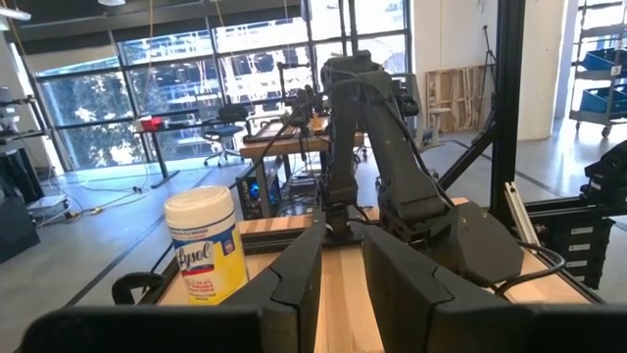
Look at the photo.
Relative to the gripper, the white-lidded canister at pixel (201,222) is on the left.
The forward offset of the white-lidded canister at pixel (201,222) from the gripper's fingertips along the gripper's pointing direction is 0.323 meters.
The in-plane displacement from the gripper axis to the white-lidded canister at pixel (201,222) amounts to 0.181 meters to the left and 0.164 meters down.
